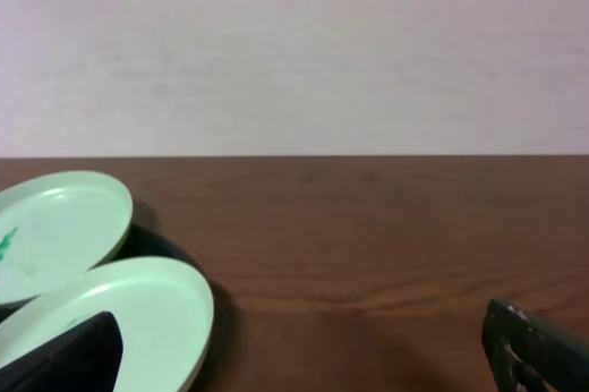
finger-to-plate near (x=47, y=230) gap: 40.4 centimetres
